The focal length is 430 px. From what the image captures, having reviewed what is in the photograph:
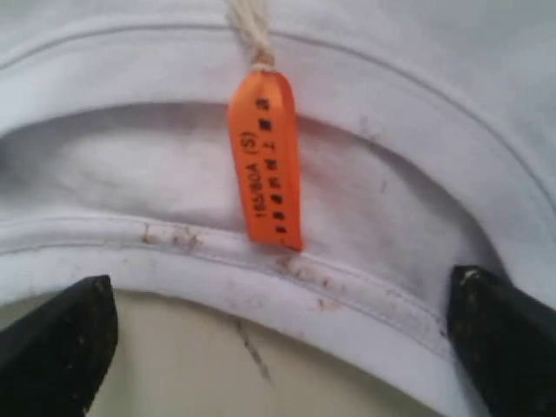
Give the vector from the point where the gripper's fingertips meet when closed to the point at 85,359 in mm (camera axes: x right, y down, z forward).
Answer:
(-47, 9, -17)

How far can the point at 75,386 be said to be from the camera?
99 millimetres

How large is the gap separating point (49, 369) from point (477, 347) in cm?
9.7

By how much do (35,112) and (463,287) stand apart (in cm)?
11.7

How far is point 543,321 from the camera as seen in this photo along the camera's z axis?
0.280 ft

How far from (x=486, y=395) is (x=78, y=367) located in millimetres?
96

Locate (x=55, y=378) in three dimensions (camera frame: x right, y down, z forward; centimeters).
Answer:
(-4.6, 4.0, 9.1)

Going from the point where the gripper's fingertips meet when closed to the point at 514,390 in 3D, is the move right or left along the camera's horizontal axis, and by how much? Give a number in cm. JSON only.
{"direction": "right", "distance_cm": 4.9}

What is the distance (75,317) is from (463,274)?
9.5 centimetres

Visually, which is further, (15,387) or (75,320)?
(75,320)

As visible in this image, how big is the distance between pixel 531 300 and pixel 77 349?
0.336 ft

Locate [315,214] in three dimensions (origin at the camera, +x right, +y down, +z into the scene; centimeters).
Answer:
(1.1, 0.7, 11.6)

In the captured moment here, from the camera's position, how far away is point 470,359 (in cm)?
10.9

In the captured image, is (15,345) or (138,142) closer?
(15,345)

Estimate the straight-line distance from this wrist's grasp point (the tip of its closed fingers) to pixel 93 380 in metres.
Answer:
0.05

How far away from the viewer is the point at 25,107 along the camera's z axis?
0.358 feet

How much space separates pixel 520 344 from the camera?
88 millimetres

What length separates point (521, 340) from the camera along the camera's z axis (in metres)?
0.09

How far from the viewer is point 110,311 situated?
116mm

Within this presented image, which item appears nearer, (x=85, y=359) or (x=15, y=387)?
(x=15, y=387)

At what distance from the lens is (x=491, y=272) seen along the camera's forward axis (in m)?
0.11

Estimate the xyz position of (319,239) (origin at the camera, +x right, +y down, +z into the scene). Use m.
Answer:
(0.012, 0.014, 0.118)

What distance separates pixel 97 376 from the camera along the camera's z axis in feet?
0.36

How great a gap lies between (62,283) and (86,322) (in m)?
0.02
